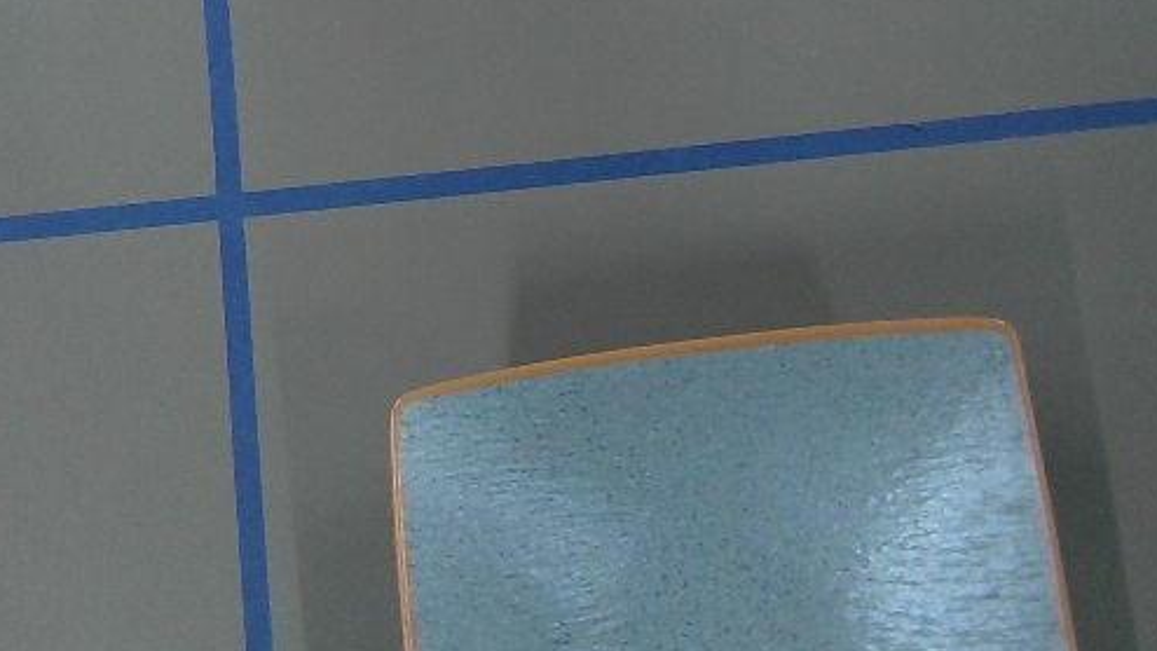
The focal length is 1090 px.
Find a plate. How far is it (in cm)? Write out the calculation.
Location: (731, 535)
Endpoints: (395, 549), (1055, 523)
Apparent size = sqrt((1055 - 395)^2 + (549 - 523)^2) = 661 px
Real size ≈ 21.1 cm
Distance from the camera = focal length * real size / apparent size = 1090 * 21.1 / 661 = 34.8 cm
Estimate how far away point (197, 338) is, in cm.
42.7
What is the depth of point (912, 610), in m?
0.343
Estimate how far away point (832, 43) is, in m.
0.431
